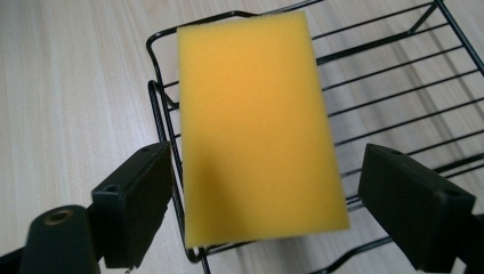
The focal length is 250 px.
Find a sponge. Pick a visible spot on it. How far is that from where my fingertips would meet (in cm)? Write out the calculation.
Where the fingertips would meet: at (261, 151), depth ~ 11.2 cm
Sponge: at (257, 120), depth ~ 11.6 cm
Ahead = object depth - fingertip depth = 11.6 - 11.2 = 0.4 cm
Right of the fingertips ~ -0.1 cm
Down from the fingertips ~ -1.4 cm
Total distance = sqrt(ahead**2 + right**2 + down**2) = sqrt(0.4**2 + (-0.1)**2 + (-1.4)**2) = 1.5 cm
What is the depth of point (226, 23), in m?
0.132
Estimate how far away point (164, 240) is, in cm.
17.1
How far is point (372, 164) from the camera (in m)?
0.083
